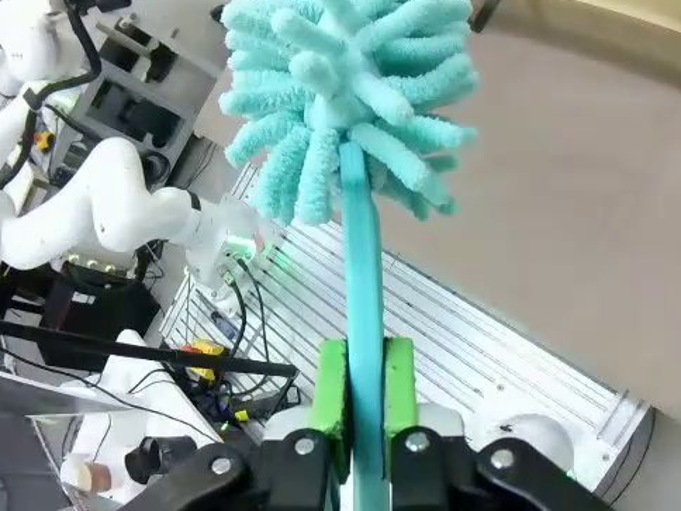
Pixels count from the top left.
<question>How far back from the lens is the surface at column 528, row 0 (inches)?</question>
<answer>Somewhere near 29.4 in.</answer>
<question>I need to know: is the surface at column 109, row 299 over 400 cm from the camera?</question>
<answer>no</answer>
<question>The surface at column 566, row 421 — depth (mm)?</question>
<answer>I'd estimate 710 mm.</answer>
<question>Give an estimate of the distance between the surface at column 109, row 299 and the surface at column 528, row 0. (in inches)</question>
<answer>I'd say 85.5 in.</answer>
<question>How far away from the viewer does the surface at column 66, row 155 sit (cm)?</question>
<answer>It's about 216.1 cm away.</answer>
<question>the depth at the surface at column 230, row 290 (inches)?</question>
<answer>That's 45.2 in.</answer>
